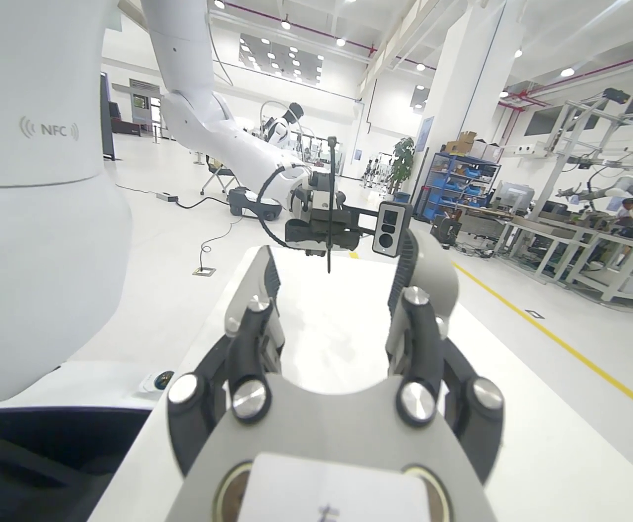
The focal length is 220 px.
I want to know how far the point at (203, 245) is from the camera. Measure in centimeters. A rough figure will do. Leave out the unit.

201

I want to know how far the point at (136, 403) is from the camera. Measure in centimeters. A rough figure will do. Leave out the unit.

51

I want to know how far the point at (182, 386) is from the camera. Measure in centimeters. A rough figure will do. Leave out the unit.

7

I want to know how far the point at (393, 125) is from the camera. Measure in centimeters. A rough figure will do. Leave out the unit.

648

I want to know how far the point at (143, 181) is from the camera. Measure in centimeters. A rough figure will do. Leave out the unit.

334

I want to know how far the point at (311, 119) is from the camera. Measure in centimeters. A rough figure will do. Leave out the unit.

639

